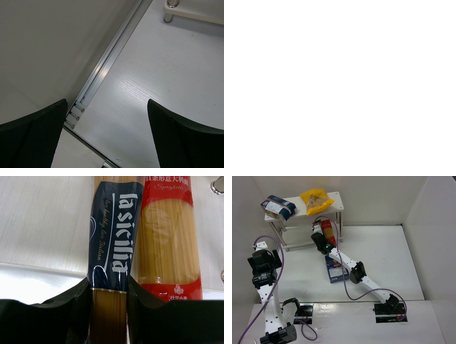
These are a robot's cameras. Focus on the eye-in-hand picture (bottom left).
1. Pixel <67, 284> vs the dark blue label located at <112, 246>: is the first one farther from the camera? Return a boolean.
true
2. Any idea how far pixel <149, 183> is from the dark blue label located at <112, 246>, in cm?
13 cm
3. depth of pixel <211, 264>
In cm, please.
19 cm
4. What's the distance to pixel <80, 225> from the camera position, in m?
0.19 m
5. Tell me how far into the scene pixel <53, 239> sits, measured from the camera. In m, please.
0.18 m
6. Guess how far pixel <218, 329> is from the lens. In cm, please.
3 cm
